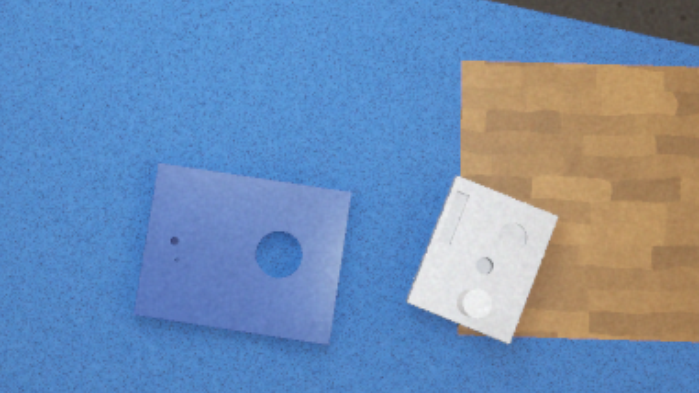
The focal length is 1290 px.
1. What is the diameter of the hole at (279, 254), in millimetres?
42
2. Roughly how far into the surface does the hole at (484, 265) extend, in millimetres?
19
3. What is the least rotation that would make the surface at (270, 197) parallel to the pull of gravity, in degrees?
90
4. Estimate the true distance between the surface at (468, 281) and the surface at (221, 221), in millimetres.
230
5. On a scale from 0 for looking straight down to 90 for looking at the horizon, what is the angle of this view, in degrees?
5
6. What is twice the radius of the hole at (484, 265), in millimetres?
16
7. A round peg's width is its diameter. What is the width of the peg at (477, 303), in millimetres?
25
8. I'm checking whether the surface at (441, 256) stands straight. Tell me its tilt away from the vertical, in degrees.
90
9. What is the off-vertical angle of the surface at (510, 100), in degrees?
90
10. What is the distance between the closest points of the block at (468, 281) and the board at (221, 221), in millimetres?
63
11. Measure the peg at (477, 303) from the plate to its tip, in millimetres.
47
